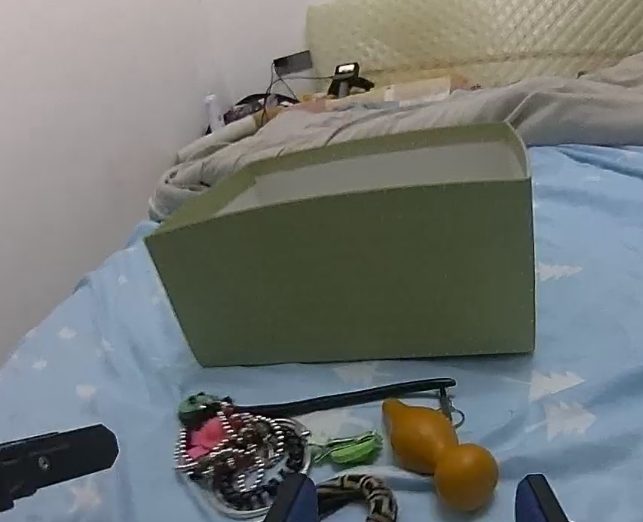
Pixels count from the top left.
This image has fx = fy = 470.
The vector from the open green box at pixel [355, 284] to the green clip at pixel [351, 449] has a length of 94 millimeters.
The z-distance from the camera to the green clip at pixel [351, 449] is 207 millimeters.
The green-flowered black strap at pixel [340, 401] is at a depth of 253 millimeters.
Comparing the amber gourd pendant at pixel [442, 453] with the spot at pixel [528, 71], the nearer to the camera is the amber gourd pendant at pixel [442, 453].
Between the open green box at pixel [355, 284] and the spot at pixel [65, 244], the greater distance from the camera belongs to the spot at pixel [65, 244].
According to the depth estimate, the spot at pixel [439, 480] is 162 millimeters from the camera.
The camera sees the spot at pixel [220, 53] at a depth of 1951 millimeters.
